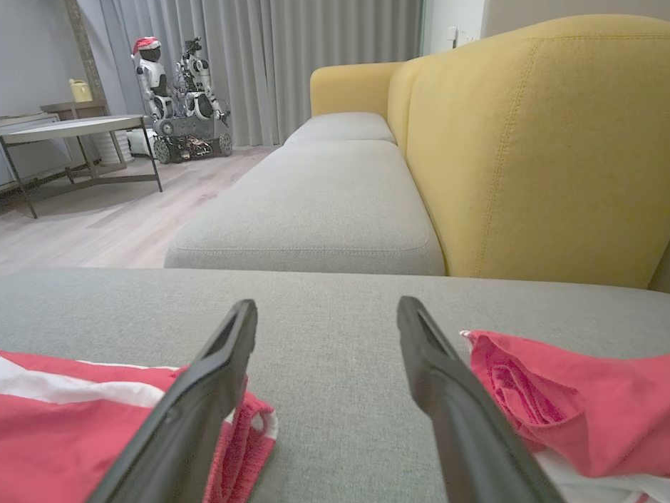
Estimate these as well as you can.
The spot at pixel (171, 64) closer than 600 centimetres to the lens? yes
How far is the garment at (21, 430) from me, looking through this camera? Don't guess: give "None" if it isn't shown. approximately 23 centimetres
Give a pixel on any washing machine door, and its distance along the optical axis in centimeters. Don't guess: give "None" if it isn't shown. None
